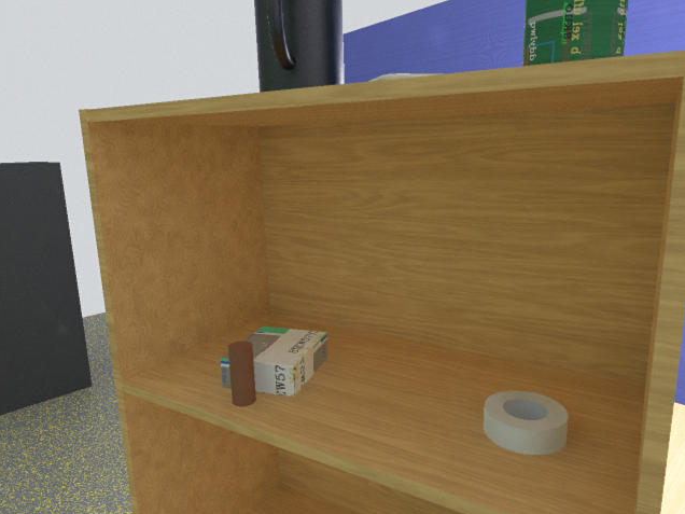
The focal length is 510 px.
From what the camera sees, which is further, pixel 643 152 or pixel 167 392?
pixel 167 392

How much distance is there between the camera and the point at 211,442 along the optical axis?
605 millimetres

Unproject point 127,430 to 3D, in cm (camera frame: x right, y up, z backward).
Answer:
(-21.1, -17.1, -50.4)

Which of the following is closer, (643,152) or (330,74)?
(330,74)

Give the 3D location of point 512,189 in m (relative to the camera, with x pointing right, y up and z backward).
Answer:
(0.160, 0.064, -0.483)

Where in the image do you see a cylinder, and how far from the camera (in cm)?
(241, 373), 43.2 cm

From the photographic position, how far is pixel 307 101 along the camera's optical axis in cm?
32.1

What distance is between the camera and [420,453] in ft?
1.200

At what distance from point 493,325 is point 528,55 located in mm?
260

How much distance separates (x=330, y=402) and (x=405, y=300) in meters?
0.168

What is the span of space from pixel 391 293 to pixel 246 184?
21.7cm

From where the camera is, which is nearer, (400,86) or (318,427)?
(400,86)

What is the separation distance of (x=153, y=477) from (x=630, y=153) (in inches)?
21.72

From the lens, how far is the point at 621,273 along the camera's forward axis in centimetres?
44.8

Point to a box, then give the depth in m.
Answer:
(282, 359), 0.461 m

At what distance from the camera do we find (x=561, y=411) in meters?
0.380

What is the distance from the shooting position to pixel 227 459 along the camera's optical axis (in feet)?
2.073

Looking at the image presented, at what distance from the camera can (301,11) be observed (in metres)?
0.369

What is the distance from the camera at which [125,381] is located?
1.612ft
